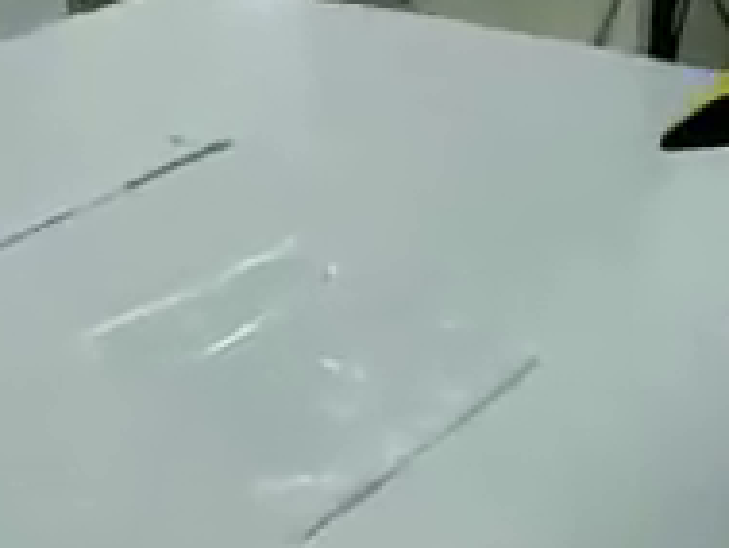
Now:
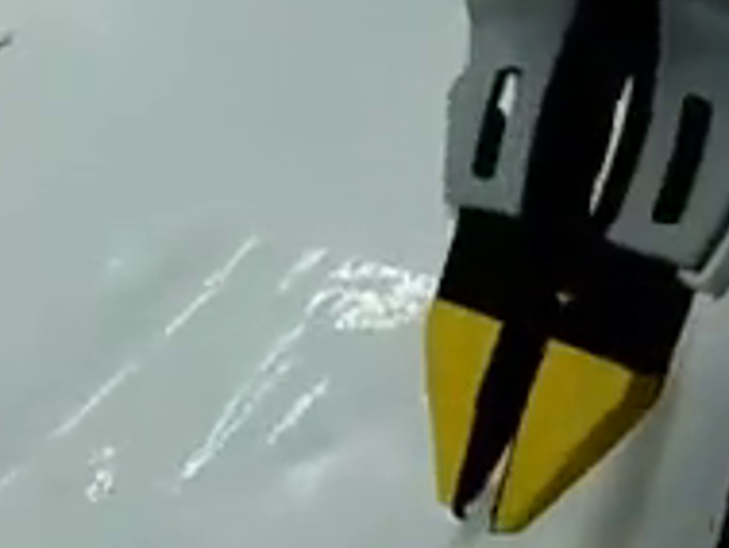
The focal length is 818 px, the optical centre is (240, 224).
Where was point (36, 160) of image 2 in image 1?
[249, 274]
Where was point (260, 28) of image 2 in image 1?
[477, 193]
